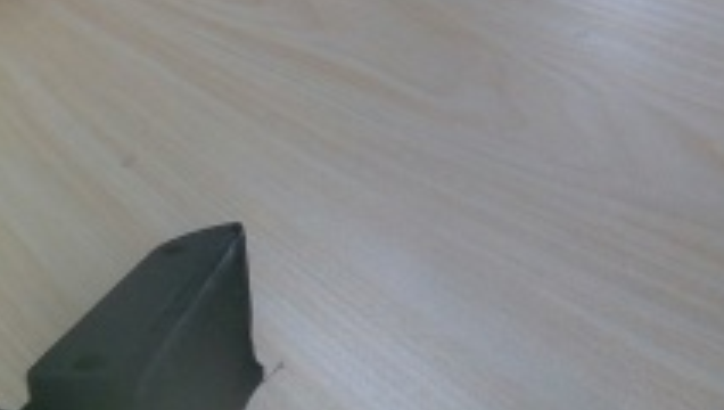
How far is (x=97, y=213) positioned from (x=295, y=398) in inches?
4.34

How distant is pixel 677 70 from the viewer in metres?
0.222

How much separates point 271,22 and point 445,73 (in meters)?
0.090

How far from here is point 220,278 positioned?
8.9 cm

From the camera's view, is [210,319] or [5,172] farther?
[5,172]

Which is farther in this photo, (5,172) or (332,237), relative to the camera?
(5,172)

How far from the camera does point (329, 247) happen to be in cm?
21.5

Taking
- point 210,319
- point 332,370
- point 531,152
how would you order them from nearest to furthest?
point 210,319, point 332,370, point 531,152

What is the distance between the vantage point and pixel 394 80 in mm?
259

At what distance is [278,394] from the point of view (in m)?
0.187

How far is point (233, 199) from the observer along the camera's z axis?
0.241 m

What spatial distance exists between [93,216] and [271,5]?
11.8cm

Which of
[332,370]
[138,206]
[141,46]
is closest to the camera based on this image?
[332,370]

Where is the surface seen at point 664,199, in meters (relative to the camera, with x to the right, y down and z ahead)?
(0.081, -0.001, 0.190)

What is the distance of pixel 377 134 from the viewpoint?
0.242m

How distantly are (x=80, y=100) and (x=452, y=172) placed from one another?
166mm

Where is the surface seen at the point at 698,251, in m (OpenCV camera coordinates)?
(0.084, 0.012, 0.177)

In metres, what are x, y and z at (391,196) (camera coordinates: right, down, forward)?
(0.009, -0.002, 0.221)

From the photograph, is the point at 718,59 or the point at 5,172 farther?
the point at 5,172

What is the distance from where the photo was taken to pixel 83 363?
70mm

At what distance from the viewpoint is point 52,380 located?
2.64 inches

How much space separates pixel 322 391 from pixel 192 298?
4.27 inches

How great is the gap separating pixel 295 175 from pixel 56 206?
87mm
